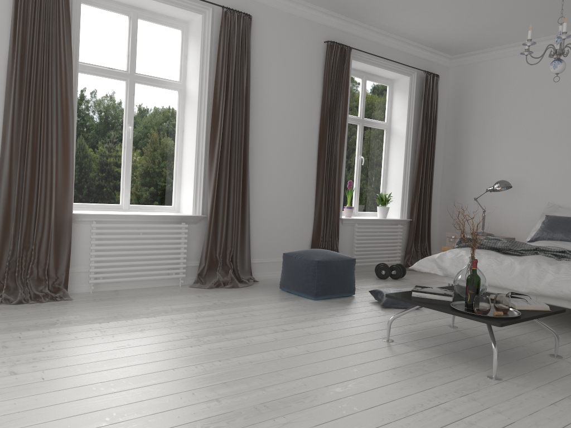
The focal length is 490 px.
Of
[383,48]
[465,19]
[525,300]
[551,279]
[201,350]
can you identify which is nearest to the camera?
[201,350]

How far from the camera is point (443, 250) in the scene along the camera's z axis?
6.37 metres

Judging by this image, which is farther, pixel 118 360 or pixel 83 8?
pixel 83 8

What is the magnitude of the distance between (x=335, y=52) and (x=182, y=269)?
3008 mm

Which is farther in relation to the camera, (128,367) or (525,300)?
(525,300)

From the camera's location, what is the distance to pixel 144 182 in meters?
4.87

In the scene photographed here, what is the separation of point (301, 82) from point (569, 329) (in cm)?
354

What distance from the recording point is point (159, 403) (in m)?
2.16

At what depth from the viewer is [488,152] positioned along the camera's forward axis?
263 inches

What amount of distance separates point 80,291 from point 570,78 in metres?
5.86

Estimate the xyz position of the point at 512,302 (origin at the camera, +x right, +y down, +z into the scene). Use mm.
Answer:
(1425, 558, 3100)

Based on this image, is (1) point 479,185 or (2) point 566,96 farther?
(1) point 479,185

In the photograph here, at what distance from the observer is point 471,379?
2685 millimetres

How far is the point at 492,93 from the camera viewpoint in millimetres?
6647

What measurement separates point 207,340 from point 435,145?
5124 mm

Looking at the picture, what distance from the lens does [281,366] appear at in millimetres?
2701

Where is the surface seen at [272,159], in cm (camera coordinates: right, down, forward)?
(-14, -60, 536)

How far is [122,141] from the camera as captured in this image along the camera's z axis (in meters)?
4.70

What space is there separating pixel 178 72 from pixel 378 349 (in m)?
3.40

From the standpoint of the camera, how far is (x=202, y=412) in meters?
2.10

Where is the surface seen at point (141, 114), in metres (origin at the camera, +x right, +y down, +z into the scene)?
(-1.39, -0.97, 4.80)

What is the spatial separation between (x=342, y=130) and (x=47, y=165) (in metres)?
3.26

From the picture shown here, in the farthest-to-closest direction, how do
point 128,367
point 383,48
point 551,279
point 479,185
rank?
point 479,185 > point 383,48 > point 551,279 > point 128,367
